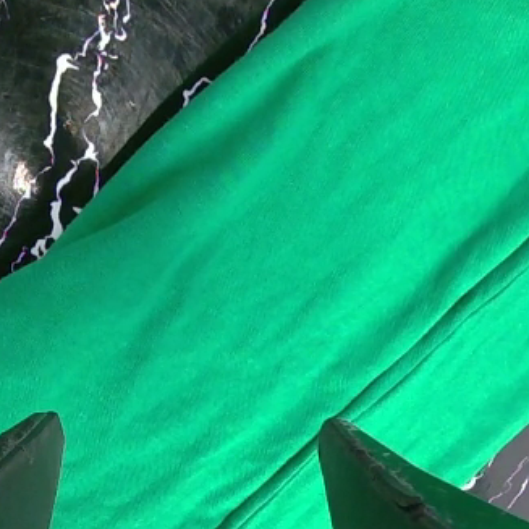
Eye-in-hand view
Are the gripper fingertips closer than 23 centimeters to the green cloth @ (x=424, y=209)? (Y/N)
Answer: Y.
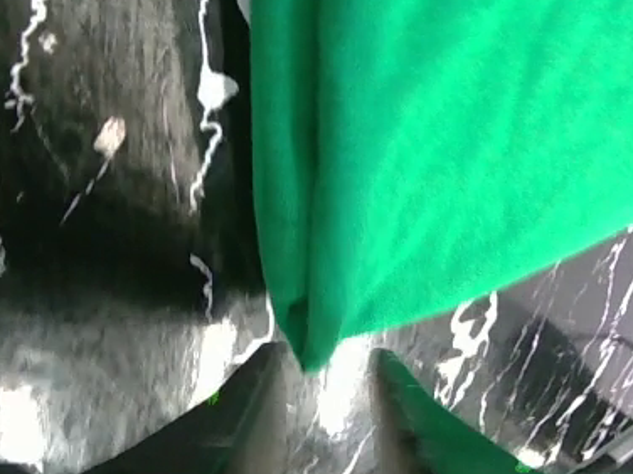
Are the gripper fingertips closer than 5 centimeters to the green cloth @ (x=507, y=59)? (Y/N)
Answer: N.
